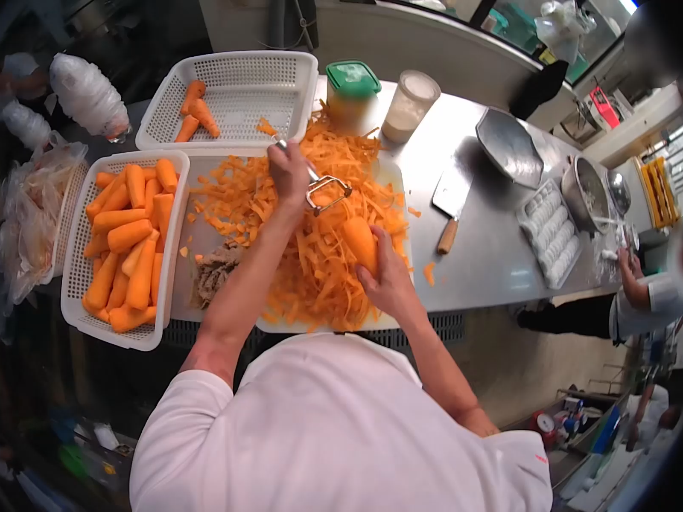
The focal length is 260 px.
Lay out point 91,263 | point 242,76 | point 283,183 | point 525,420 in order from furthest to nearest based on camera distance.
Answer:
point 525,420, point 242,76, point 91,263, point 283,183

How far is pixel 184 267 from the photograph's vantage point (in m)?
0.531

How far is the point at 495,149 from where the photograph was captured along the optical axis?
746 mm

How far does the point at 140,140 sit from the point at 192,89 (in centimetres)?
24.1

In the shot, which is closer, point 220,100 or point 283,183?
point 283,183

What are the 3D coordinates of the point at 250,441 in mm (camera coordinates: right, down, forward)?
(-70, 150, 163)

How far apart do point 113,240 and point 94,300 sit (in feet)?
0.675

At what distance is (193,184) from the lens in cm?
57.2

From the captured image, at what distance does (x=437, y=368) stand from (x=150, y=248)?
550 millimetres

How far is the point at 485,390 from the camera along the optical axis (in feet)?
4.999

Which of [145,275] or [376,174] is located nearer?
[145,275]

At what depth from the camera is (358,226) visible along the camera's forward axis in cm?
39.1

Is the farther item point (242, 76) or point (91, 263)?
point (242, 76)

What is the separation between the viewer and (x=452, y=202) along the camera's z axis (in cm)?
65.5

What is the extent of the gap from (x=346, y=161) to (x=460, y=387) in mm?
463

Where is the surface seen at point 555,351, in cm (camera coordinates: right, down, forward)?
(196.7, 85.4, 166.2)

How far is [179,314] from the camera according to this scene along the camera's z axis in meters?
0.532

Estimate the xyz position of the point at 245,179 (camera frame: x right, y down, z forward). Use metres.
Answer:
(-0.228, -0.184, 0.581)

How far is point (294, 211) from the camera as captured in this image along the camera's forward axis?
377 millimetres

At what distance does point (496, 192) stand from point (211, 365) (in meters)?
0.837

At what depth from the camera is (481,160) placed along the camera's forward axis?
684mm

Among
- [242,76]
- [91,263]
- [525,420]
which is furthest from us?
[525,420]

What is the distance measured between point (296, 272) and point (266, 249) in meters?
0.166
